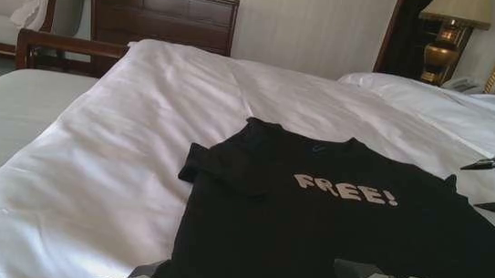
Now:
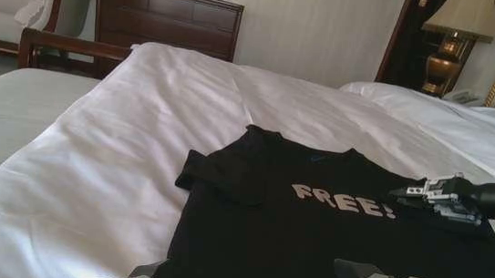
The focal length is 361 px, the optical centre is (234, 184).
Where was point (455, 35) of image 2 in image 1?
[452, 22]
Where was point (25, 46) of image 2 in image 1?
[22, 48]
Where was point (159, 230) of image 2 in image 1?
[165, 222]
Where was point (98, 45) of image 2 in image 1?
[95, 43]
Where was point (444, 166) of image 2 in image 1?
[445, 153]
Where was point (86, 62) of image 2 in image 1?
[83, 61]
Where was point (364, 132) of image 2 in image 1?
[364, 122]
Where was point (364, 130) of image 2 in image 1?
[363, 120]
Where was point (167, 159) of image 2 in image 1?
[169, 153]
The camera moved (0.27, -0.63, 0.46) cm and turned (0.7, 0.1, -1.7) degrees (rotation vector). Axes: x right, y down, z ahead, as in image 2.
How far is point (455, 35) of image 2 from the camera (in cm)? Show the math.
In image 1: (452, 22)
Lens distortion: small
Without the rotation = (452, 22) rotated by (-0.7, -0.1, 1.7) degrees = (455, 34)
Shift in y = 34 - 35 = -1 px, too small to triangulate
Depth by eye ≈ 236.4 cm
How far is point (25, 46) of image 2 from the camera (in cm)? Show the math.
In image 1: (22, 48)
Lens distortion: small
Without the rotation = (22, 48) rotated by (-0.7, -0.1, 1.7) degrees = (26, 47)
Shift in x = 26 - 25 = 1 px, too small to triangulate
Depth by eye ≈ 153.7 cm
